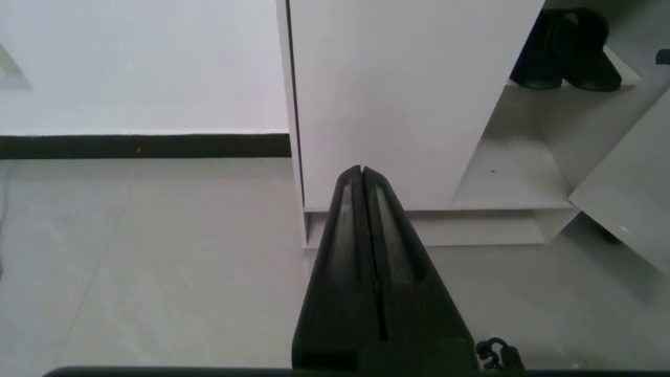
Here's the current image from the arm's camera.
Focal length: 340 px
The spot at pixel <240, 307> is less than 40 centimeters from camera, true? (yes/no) no
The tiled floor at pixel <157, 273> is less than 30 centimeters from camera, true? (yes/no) no
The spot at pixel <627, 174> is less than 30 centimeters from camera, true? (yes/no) no
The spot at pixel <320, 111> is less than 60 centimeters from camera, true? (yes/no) yes
